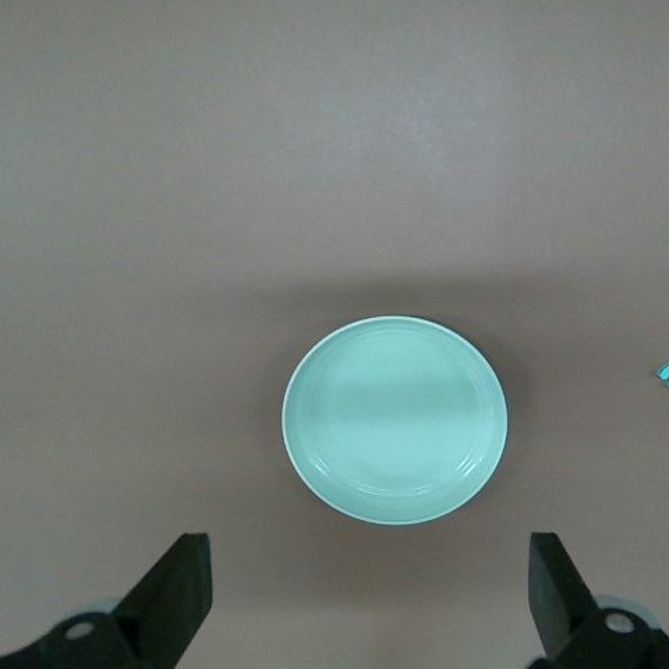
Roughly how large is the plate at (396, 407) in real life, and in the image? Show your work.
Physical size ≈ 19.6 cm
Edges: (283, 420), (506, 420)
Size in pixels = 506 − 283 = 223 px
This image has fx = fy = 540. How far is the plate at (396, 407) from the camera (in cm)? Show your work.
Distance = focal length × physical size ÷ size in pixels = 540 × 19.6 ÷ 223 = 47.5 cm
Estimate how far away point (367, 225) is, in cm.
45.5
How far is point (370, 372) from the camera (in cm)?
48.1
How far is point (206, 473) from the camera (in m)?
0.512
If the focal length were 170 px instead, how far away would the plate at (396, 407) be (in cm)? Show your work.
Distance = focal length × physical size ÷ size in pixels = 170 × 19.6 ÷ 223 = 14.9 cm
